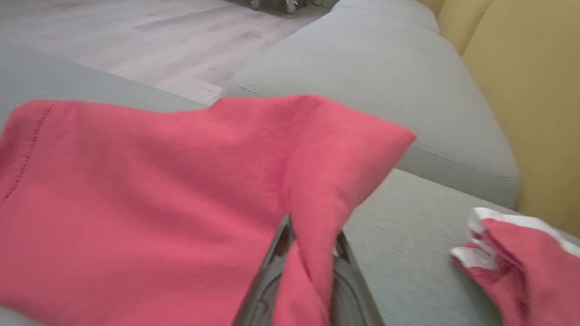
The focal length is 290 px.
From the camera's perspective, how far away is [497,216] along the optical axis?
189 millimetres

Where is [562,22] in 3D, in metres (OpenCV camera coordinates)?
(0.569, -0.297, 0.579)

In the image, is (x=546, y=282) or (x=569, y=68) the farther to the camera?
(x=569, y=68)

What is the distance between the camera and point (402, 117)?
47.7 cm

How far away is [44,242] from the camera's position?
0.397 ft

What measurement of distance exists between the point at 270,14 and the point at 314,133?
8.534ft

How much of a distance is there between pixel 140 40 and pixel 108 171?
1.596 meters

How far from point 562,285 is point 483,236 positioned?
51mm

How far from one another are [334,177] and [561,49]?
2.392ft

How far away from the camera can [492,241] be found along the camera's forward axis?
0.571 ft

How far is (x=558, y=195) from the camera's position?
409 mm

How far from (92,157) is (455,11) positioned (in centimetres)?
193.6

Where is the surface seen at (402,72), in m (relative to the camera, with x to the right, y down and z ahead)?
(0.243, -0.195, 0.630)

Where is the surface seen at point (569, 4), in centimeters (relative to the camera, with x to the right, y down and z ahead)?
(59.6, -34.2, 58.9)

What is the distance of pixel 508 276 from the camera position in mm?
159

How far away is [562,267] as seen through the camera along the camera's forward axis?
167mm

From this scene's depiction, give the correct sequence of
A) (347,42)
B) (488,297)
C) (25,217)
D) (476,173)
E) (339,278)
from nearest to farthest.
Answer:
1. (339,278)
2. (25,217)
3. (488,297)
4. (476,173)
5. (347,42)

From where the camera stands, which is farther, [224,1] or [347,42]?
[224,1]

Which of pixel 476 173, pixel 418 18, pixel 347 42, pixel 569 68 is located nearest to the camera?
pixel 476 173

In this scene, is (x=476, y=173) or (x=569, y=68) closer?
(x=476, y=173)

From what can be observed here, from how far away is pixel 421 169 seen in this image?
44.6 cm

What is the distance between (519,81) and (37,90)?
0.866m

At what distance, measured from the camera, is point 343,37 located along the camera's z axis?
0.758 m
